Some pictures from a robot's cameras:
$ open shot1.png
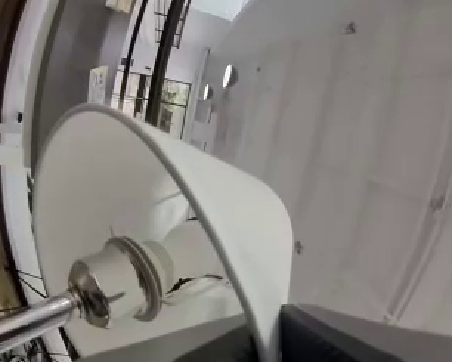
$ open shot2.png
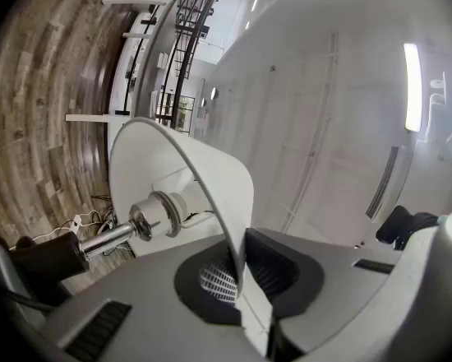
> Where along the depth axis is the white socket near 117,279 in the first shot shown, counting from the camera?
0.12 m.
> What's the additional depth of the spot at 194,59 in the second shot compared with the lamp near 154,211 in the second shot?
4.09 m.
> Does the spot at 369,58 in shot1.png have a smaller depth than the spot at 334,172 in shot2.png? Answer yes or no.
No.
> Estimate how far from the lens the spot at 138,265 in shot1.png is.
0.13 m.
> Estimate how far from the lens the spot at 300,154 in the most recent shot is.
2.18 m.
